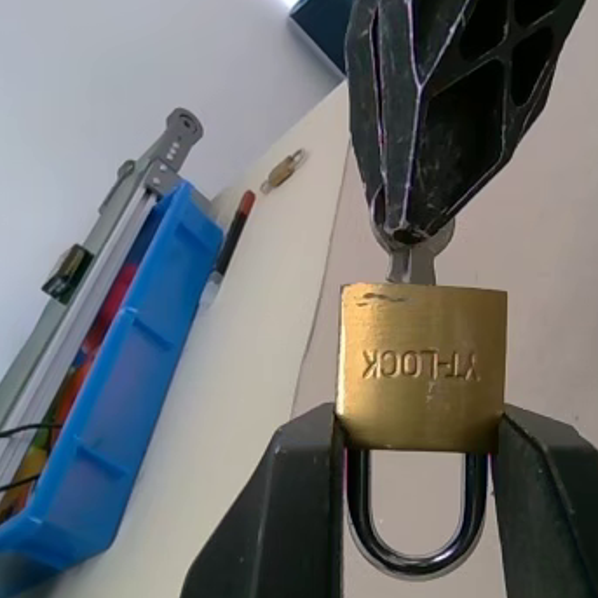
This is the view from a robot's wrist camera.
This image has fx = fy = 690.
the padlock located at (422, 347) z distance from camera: 4.0 in
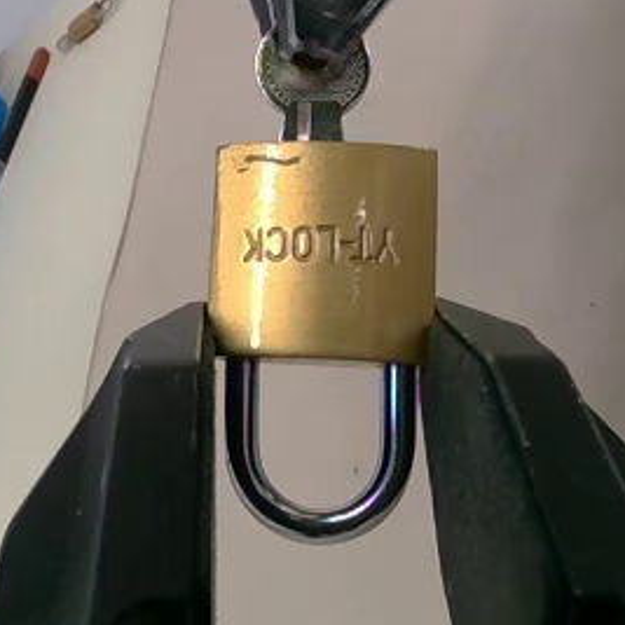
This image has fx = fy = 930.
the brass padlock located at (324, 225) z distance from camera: 3.9 in
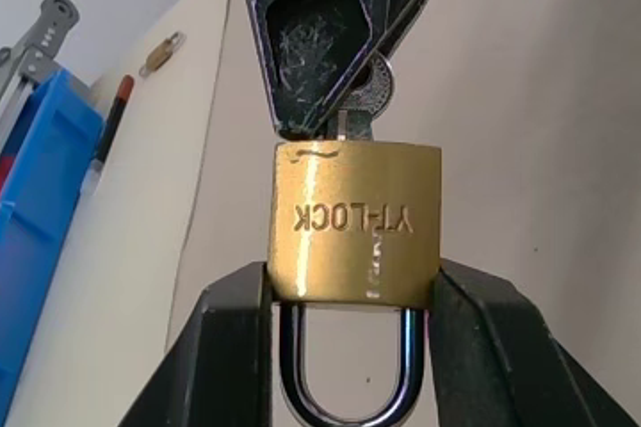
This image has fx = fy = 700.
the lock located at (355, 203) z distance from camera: 3.6 in
